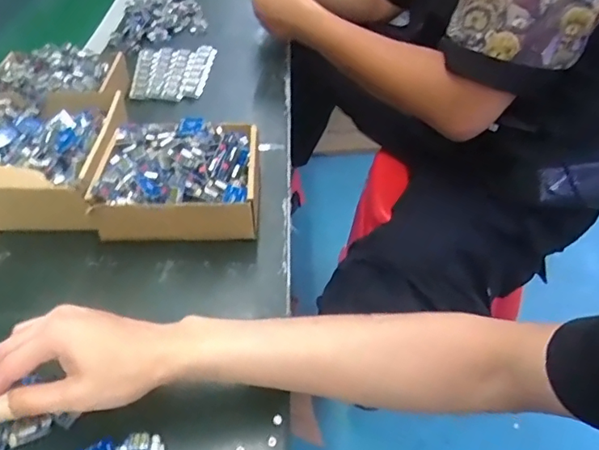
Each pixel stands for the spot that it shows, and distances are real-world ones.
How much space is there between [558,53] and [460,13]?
12.4 centimetres

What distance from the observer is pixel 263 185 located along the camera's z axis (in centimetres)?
59.4

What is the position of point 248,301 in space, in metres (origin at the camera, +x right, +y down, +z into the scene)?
(-0.047, 0.070, 0.492)

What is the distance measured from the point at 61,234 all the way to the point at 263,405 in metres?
0.284

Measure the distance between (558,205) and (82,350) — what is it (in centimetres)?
66.9

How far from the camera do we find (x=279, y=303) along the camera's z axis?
0.490 meters

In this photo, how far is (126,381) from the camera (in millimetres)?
356

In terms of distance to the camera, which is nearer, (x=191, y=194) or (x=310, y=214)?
(x=191, y=194)

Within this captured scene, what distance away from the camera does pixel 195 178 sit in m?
0.525

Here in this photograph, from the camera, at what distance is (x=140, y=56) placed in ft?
2.704

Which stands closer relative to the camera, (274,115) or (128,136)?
(128,136)

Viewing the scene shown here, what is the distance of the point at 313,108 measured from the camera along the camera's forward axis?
1220 mm

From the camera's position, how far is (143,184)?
0.513 meters

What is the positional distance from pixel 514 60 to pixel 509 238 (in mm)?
252

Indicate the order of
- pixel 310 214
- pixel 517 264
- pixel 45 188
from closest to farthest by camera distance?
pixel 45 188, pixel 517 264, pixel 310 214

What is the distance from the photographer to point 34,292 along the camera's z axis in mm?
492

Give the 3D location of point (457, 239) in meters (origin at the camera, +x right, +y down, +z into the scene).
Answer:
(0.222, 0.020, 0.774)

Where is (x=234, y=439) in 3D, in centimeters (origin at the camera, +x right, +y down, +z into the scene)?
(-4.8, 15.9, 39.9)

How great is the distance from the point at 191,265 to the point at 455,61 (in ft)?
1.344

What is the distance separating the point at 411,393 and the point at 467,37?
0.446m

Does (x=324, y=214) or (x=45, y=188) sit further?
(x=324, y=214)

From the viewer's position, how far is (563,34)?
0.641 m

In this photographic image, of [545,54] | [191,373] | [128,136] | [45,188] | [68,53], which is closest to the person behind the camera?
[191,373]
